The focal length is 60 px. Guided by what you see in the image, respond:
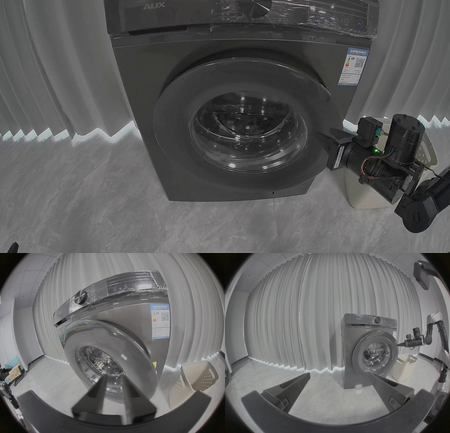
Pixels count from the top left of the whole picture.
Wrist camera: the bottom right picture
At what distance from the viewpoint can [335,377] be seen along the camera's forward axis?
2.838 feet

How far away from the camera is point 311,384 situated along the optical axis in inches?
27.88

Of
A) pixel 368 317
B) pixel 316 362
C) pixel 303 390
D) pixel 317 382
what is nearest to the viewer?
pixel 368 317

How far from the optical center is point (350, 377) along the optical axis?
0.588m

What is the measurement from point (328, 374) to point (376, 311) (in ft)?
4.311

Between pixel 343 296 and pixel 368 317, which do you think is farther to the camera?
pixel 343 296

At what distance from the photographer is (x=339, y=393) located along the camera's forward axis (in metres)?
0.595

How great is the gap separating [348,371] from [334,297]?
1053mm

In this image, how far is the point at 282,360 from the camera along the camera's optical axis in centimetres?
96.6

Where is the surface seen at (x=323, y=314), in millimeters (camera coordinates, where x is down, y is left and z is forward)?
(-402, 199, 821)

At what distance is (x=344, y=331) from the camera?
1.640 feet

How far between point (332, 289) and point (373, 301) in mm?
702

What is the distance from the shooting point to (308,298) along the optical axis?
774 mm

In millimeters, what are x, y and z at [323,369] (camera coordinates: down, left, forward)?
(486, 246, 1044)

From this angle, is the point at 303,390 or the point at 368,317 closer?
the point at 368,317

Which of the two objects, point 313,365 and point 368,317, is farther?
point 313,365

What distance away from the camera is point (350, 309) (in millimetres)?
866

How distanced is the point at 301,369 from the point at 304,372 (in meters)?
0.105

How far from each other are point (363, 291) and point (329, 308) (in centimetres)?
64.0

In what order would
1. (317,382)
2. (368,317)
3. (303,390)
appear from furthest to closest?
(317,382), (303,390), (368,317)

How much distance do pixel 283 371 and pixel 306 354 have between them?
0.662 metres

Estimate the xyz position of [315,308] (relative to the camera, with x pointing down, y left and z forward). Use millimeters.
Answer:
(-497, 315, 776)

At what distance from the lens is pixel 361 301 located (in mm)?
843
